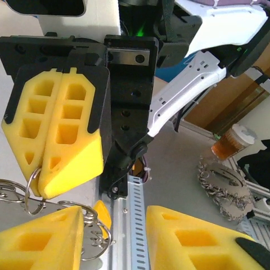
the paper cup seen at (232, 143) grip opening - 7.8 cm
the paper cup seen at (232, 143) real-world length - 14.7 cm
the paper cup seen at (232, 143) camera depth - 78.1 cm
